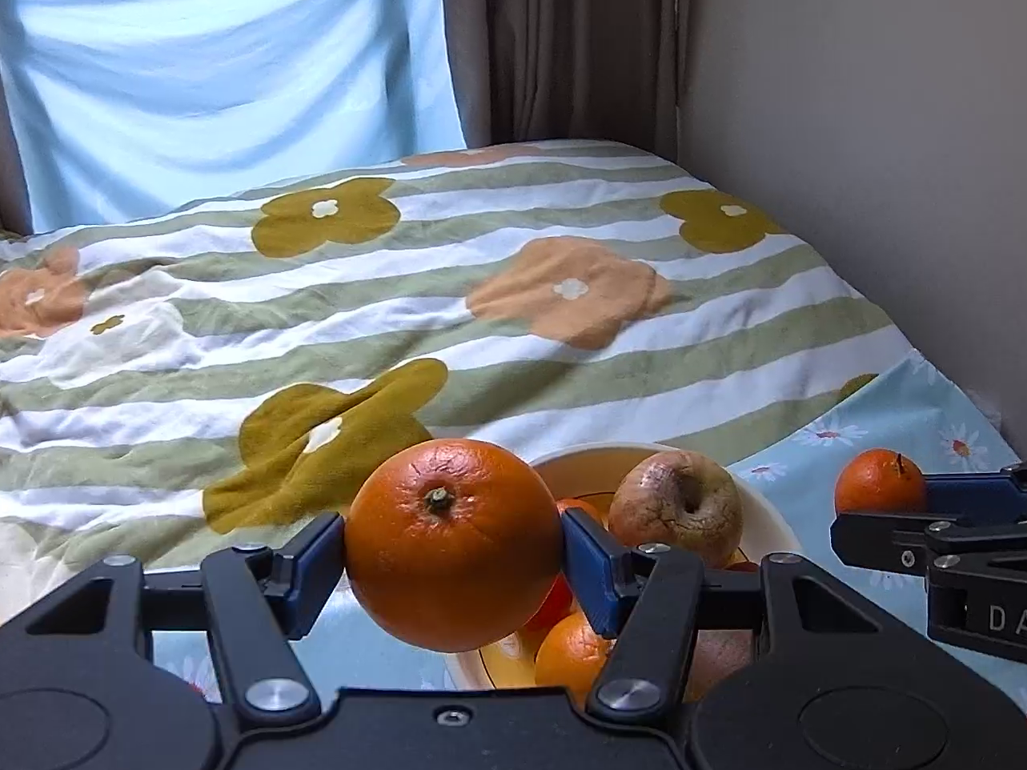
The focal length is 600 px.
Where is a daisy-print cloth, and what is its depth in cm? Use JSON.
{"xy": [913, 412], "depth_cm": 38.8}
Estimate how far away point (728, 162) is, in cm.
120.4
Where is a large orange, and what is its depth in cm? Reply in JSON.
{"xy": [451, 539], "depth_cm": 12.5}
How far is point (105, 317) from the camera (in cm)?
84.8
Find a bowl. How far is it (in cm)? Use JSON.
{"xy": [589, 470], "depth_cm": 34.1}
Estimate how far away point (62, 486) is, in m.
0.62
